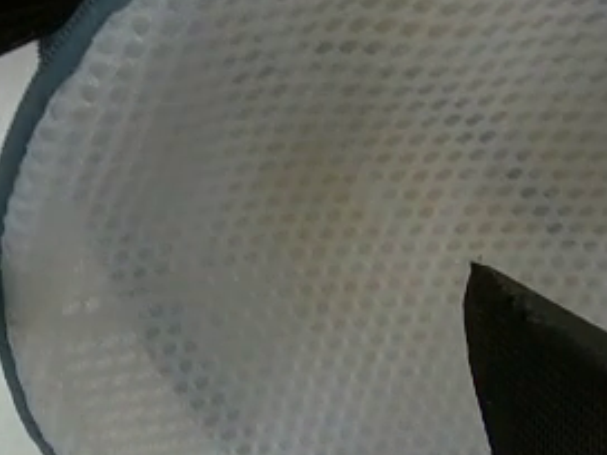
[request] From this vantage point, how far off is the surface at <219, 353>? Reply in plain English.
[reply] Measured from the camera, the surface at <219, 353> is 154 mm away.
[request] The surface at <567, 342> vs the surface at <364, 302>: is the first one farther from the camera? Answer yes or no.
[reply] no
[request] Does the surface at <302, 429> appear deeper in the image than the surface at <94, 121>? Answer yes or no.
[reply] yes
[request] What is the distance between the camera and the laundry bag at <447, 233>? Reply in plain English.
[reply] From the lens, the laundry bag at <447, 233> is about 155 mm away.
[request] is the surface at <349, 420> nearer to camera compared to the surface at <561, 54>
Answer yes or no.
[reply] no
